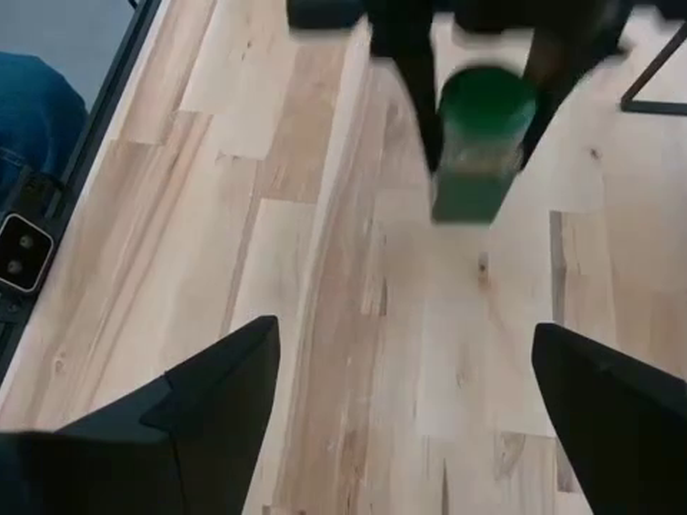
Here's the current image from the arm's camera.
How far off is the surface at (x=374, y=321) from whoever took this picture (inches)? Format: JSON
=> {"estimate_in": 12.7}
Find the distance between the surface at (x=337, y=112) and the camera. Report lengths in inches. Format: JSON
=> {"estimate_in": 15.5}
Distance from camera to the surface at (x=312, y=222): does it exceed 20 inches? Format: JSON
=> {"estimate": false}
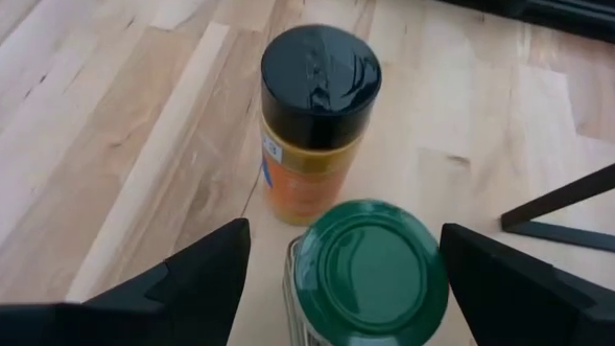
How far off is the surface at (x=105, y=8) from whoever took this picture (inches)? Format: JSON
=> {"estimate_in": 11.0}
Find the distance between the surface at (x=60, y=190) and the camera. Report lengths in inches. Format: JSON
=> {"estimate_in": 8.2}
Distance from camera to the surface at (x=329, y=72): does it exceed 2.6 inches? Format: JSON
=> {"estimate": true}
